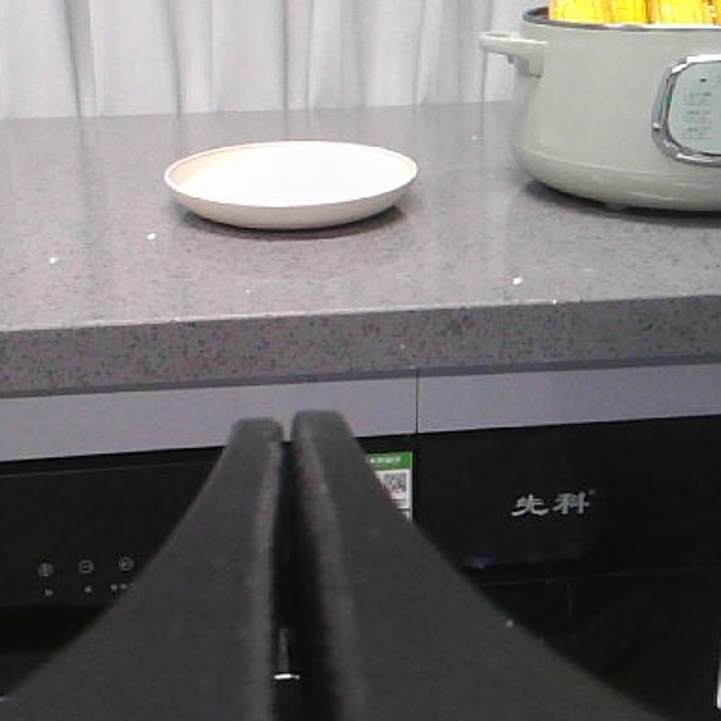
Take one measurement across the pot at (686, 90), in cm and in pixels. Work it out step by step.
Actual size ≈ 12.6 cm
Edge pixels: (685, 25), (689, 210)
Size in the image = √((689 − 685)² + (210 − 25)²) = 185 px
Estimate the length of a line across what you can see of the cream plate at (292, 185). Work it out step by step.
Actual size ≈ 18.6 cm
Edge pixels: (168, 185), (409, 185)
Size in the image = 409 − 168 = 241 px
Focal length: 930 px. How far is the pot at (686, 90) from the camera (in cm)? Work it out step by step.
Distance from the camera = focal length × actual size / size in the image = 930 × 12.6 / 185 = 63.3 cm
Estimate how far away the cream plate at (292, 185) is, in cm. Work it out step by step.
Distance from the camera = focal length × actual size / size in the image = 930 × 18.6 / 241 = 71.8 cm
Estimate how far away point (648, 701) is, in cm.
65.5
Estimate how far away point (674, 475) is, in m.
0.595
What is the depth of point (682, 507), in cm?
60.4
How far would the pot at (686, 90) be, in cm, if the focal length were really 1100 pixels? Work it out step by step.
Distance from the camera = focal length × actual size / size in the image = 1100 × 12.6 / 185 = 74.9 cm
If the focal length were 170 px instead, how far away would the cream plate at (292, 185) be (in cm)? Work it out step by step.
Distance from the camera = focal length × actual size / size in the image = 170 × 18.6 / 241 = 13.1 cm
